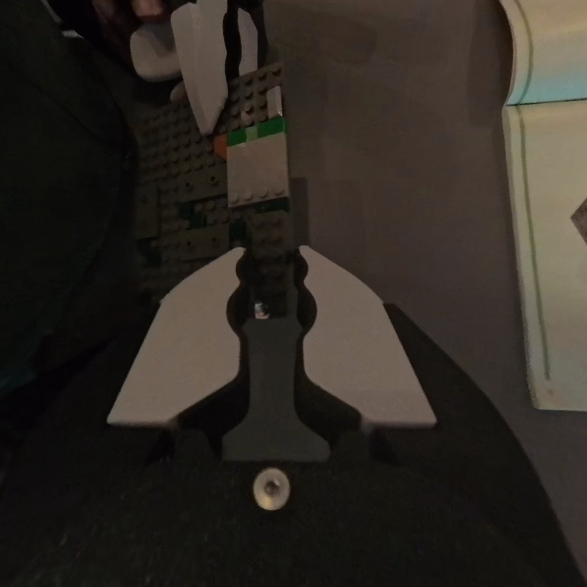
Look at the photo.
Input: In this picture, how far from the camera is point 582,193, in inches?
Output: Estimated at 8.3 inches.
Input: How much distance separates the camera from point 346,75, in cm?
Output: Somewhere near 23.1 centimetres.
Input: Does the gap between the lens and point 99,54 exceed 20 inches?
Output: No.
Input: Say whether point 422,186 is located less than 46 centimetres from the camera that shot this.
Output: Yes.
